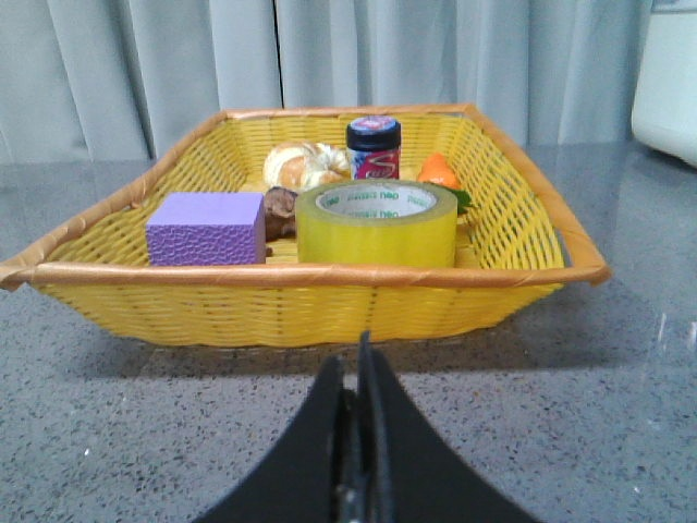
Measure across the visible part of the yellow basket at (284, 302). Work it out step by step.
Physical size: about 29.2 cm
Edge pixels: (44, 235), (575, 218)
Apparent size = sqrt((575 - 44)^2 + (235 - 218)^2) = 531 px
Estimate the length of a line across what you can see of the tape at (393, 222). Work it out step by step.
Physical size: about 10.2 cm
Edge pixels: (297, 219), (456, 225)
Apparent size = sqrt((456 - 297)^2 + (225 - 219)^2) = 159 px
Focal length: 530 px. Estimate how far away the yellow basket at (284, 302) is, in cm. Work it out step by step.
Depth = focal length * physical size / apparent size = 530 * 29.2 / 531 = 29.1 cm
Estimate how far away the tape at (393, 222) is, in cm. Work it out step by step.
Depth = focal length * physical size / apparent size = 530 * 10.2 / 159 = 34.0 cm
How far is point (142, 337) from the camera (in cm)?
30.4
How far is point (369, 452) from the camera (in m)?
0.086
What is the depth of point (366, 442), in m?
0.090
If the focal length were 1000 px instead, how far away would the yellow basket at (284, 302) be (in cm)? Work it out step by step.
Depth = focal length * physical size / apparent size = 1000 * 29.2 / 531 = 55.0 cm
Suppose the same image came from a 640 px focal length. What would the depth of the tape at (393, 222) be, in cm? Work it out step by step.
Depth = focal length * physical size / apparent size = 640 * 10.2 / 159 = 41.1 cm
